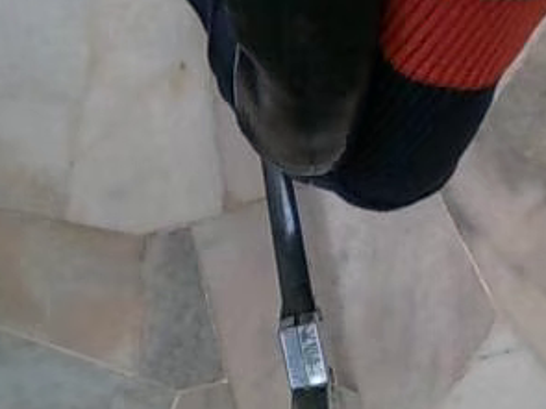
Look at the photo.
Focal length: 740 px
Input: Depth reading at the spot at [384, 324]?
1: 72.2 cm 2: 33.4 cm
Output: 1
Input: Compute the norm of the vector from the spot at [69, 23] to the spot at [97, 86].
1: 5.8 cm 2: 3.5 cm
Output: 1
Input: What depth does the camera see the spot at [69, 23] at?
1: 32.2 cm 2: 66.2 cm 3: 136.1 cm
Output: 2
